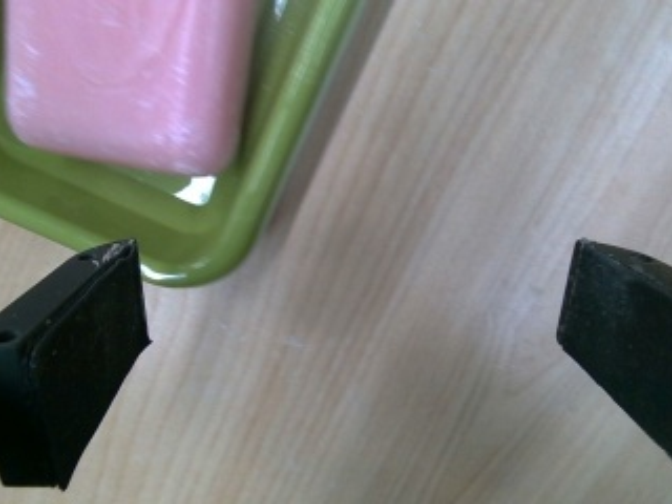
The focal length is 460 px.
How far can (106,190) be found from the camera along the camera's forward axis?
0.125 metres

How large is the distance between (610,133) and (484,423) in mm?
104

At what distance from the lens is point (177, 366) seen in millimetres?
160

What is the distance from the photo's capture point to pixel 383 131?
0.454 feet

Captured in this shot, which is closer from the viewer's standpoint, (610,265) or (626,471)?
(610,265)

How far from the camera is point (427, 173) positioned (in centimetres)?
14.2

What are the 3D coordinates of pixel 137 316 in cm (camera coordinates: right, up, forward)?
(-3.8, -1.2, 8.5)

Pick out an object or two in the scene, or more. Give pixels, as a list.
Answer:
- pink soap bar [127, 80]

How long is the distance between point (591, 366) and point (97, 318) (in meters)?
0.092

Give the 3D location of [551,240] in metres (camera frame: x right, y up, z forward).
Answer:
(0.068, 0.004, 0.148)

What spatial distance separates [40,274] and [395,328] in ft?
0.407

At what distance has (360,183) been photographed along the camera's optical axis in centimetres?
14.3

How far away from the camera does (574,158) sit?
14.1 cm

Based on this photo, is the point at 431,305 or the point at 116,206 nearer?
the point at 116,206

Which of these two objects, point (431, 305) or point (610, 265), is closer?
point (610, 265)

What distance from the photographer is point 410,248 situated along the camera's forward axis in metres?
0.148

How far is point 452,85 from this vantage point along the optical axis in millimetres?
135

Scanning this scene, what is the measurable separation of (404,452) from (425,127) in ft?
0.380
